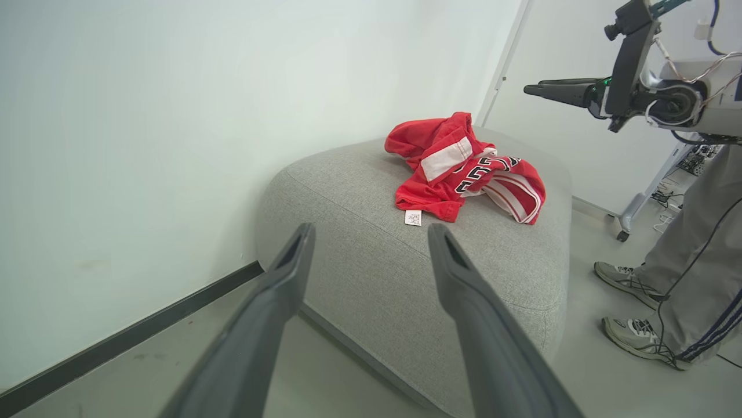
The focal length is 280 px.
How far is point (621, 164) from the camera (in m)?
1.37
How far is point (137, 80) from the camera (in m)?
0.33
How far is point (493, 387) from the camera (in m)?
0.06
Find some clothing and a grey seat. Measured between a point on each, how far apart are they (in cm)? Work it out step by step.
Clothing: pixel (457, 164), depth ≈ 44.9 cm
Grey seat: pixel (372, 298), depth ≈ 43.4 cm
Gap in the image plane ≈ 24.8 cm
Depth gap = 44.9 - 43.4 = 1.5 cm
Straight-line distance = sqrt(gap in the image plane^2 + depth gap^2) = sqrt(24.8^2 + 1.5^2) = 24.8 cm
